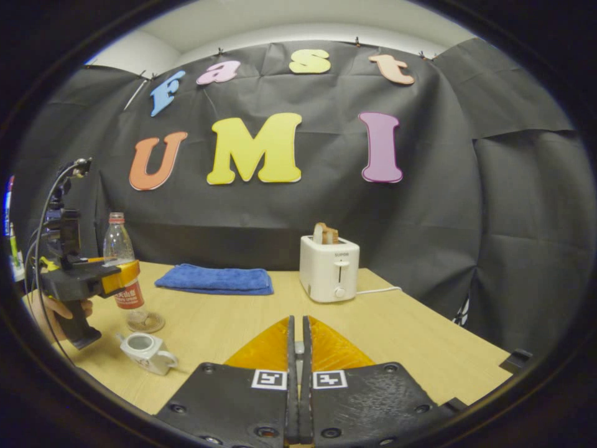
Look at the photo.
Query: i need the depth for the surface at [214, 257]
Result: 27.1 inches
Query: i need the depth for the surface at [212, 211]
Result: 26.6 inches
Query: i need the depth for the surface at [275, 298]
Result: 19.2 inches
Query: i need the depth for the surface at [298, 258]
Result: 27.6 inches
